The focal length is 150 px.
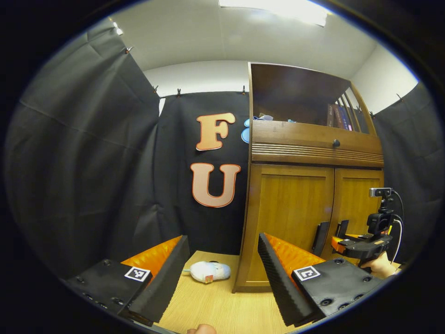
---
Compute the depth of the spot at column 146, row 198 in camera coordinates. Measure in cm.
Roughly 79.3 cm.
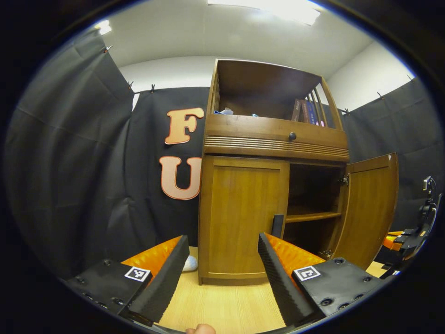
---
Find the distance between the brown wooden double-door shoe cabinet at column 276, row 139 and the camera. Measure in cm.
Roughly 43.0 cm.
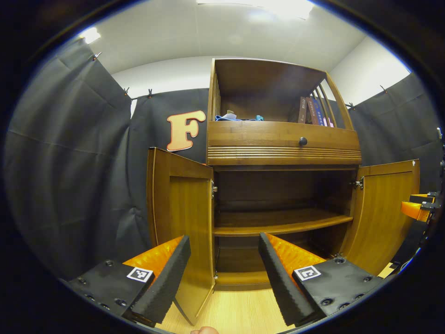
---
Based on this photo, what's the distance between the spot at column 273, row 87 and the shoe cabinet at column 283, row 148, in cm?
Roughly 55.7 cm.
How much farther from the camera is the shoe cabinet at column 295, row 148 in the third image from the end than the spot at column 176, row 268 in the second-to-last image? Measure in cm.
29.8 cm.
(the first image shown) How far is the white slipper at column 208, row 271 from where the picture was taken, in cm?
Roughly 46.1 cm.
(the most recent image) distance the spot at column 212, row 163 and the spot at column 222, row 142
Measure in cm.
Roughly 7.3 cm.
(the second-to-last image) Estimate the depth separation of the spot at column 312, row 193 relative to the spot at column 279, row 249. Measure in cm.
Roughly 55.6 cm.
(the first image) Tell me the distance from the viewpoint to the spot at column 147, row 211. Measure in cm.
Roughly 77.7 cm.
